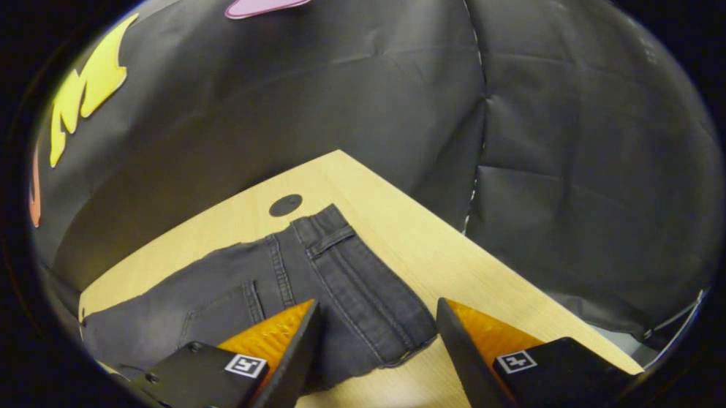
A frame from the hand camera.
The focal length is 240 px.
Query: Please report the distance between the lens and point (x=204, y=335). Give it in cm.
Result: 13.7
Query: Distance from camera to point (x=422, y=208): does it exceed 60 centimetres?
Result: no
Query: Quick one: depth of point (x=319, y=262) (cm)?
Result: 19.6
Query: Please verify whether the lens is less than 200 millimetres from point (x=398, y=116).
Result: no
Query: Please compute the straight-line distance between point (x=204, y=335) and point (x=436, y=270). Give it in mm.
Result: 213
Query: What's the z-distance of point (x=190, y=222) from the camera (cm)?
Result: 37.4
